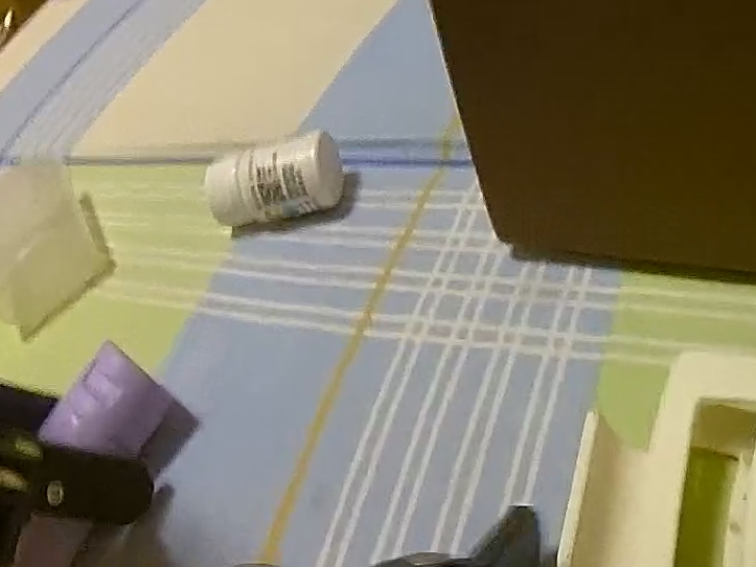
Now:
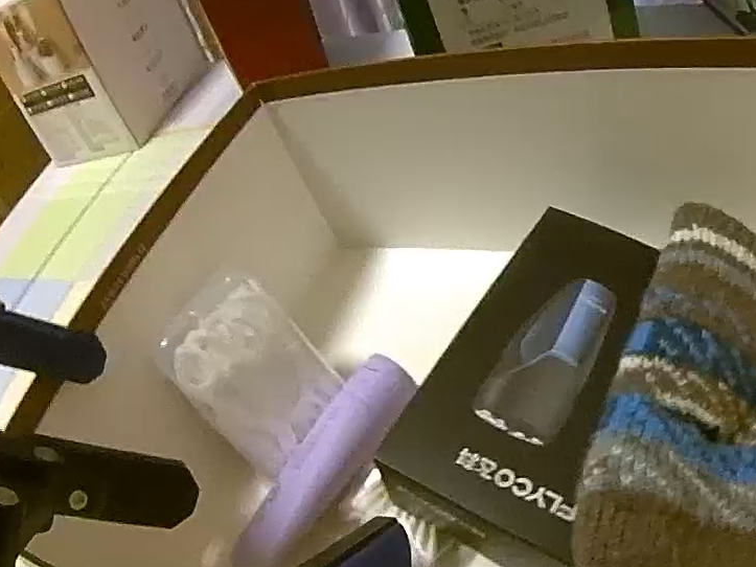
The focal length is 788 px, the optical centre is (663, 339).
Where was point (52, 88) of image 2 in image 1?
out of view
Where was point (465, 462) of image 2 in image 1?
out of view
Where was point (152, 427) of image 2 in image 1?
out of view
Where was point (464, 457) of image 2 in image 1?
out of view
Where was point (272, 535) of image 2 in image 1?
out of view
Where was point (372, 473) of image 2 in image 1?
out of view
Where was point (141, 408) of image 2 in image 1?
out of view
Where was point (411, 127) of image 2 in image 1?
out of view
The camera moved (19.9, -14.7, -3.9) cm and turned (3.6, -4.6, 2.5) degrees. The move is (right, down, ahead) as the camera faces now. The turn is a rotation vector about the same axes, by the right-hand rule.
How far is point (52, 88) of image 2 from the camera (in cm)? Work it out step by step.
In image 1: out of view, so can't triangulate
Depth ~ 50.4 cm
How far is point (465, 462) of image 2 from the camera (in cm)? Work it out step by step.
In image 1: out of view, so can't triangulate
Depth ~ 25.2 cm
